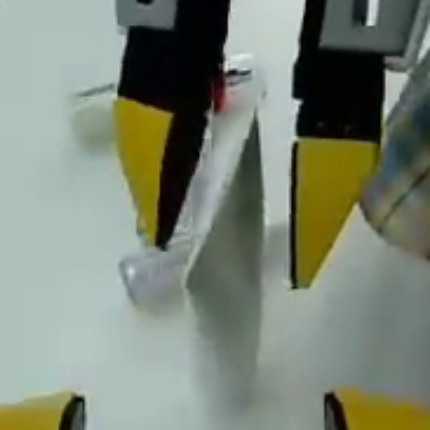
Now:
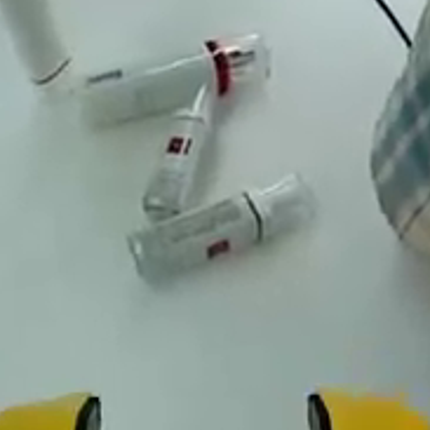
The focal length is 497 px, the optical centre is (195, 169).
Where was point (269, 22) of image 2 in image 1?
[263, 40]
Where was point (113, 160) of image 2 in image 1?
[103, 176]
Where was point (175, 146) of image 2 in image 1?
hidden
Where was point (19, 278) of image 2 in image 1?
[4, 295]
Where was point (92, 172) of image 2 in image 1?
[81, 187]
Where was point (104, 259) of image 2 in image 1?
[93, 279]
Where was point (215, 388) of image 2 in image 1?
[208, 416]
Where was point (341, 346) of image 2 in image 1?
[337, 374]
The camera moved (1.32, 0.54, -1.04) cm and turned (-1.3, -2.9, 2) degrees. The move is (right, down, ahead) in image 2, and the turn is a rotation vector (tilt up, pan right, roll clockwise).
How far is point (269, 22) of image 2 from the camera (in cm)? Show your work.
Same point in image 1: (263, 40)
Lens distortion: too large to triangulate
Estimated depth ≈ 48.9 cm
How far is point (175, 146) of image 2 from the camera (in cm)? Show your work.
Same point in image 1: hidden, so can't triangulate
Estimated depth ≈ 35.2 cm
